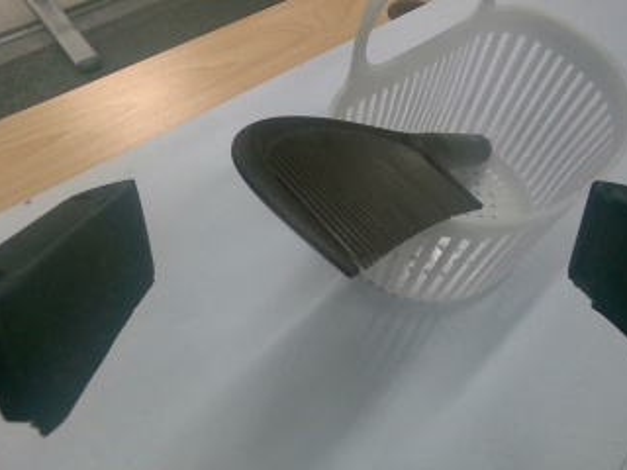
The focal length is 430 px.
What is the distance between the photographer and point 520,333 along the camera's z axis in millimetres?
215

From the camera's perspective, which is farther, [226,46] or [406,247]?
[226,46]

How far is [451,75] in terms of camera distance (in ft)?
0.711

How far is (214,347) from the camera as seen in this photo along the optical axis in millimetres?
209

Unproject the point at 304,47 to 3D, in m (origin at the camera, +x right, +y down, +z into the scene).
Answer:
(-0.007, -0.158, 0.359)

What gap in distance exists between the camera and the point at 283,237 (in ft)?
0.792

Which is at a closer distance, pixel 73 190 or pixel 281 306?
pixel 281 306

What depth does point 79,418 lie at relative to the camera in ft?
0.629

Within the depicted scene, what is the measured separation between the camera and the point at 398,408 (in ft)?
0.642

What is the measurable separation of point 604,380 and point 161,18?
1546 millimetres

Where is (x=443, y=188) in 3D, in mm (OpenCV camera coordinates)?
(48, -17, 155)

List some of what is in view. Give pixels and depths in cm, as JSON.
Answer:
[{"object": "black comb", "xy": [359, 192], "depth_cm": 11.1}, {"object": "white basket", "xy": [545, 126], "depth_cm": 22.1}]

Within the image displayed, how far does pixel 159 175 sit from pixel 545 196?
22.4cm

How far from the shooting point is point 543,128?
22.4cm

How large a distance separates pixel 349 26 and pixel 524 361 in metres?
0.310

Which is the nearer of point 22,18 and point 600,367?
point 600,367

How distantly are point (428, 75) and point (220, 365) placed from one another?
170 millimetres

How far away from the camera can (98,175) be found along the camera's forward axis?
0.857 ft
